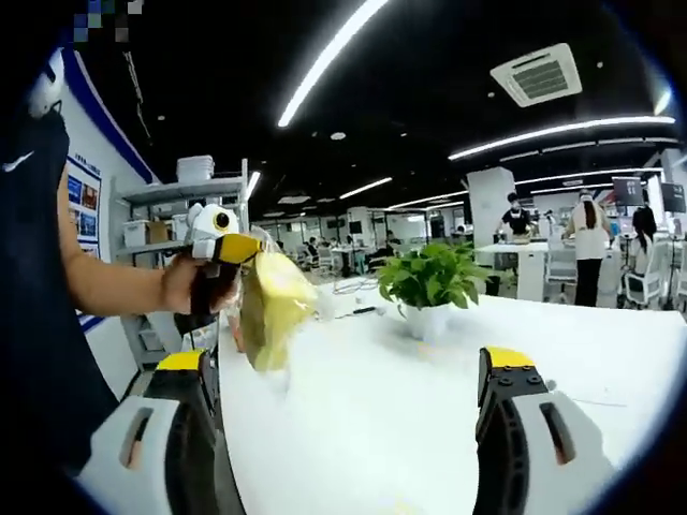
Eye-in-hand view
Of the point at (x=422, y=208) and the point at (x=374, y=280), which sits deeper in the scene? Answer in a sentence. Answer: Between the point at (x=422, y=208) and the point at (x=374, y=280), the greater distance from the camera belongs to the point at (x=422, y=208).
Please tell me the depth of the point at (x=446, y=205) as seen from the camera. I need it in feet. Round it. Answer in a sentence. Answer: From the lens, the point at (x=446, y=205) is about 18 feet away.
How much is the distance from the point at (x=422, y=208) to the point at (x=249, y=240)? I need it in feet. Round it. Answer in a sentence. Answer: The vector from the point at (x=422, y=208) to the point at (x=249, y=240) has a length of 20 feet.
